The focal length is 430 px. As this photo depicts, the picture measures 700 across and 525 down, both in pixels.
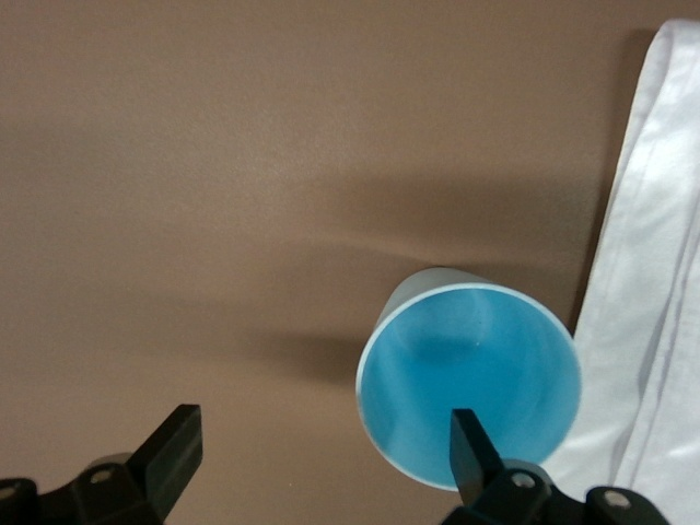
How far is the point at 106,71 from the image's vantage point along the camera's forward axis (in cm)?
21.3

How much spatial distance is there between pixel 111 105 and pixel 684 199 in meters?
0.288

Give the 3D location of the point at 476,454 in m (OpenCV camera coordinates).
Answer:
(0.035, 0.053, 0.119)

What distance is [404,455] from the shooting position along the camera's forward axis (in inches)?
6.19

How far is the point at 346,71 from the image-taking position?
20.5 cm

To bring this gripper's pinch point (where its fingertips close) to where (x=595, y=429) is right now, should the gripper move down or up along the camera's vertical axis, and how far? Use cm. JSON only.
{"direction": "down", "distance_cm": 2.5}

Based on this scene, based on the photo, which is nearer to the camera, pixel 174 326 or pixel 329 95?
pixel 329 95

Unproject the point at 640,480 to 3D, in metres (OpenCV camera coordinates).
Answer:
(0.157, 0.117, 0.230)

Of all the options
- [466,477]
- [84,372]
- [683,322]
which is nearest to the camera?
[466,477]

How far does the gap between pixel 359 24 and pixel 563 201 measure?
0.432 ft

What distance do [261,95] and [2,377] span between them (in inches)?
8.89

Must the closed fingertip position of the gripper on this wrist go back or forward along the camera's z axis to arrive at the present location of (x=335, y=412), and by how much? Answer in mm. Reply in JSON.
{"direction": "forward", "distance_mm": 75}

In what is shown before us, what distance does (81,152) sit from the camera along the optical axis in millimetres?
222

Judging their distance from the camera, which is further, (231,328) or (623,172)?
(231,328)

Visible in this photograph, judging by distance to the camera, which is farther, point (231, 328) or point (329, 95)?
point (231, 328)

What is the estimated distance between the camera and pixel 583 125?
0.202 metres

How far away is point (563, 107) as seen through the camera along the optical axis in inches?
7.91

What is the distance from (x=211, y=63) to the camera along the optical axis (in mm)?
209

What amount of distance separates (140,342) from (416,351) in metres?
0.155

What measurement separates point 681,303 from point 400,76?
180 millimetres

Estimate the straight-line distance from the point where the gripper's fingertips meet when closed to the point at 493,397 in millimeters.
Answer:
79

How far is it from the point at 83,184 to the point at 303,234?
12.2 cm

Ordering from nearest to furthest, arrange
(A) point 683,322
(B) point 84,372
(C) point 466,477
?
(C) point 466,477, (A) point 683,322, (B) point 84,372

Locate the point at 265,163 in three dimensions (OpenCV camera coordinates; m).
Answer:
(-0.045, -0.053, 0.216)

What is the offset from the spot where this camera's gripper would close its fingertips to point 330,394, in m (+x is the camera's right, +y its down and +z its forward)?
(-0.002, 0.009, 0.073)

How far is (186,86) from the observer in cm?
21.2

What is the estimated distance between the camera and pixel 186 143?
21.7cm
